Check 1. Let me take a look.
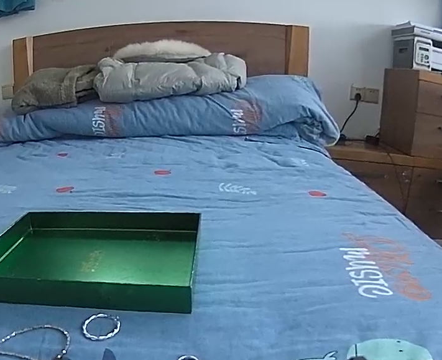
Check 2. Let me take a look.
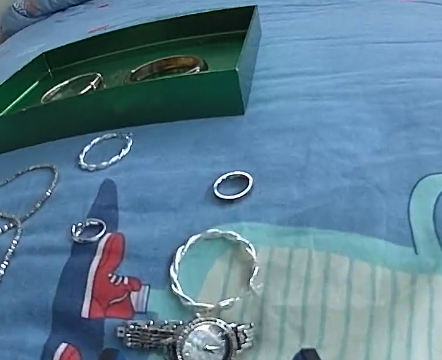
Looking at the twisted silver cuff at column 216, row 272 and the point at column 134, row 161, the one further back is the point at column 134, row 161.
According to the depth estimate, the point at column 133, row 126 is 27.8 centimetres from the camera.
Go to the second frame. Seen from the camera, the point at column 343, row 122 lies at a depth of 23.3 centimetres.
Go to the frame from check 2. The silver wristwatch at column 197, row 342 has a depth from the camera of 13.7 centimetres.
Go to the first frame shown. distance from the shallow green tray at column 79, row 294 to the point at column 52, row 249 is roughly 17.4 centimetres
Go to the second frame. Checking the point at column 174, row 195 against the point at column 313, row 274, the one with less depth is the point at column 313, row 274.
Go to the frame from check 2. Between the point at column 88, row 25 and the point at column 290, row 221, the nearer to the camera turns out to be the point at column 290, row 221.
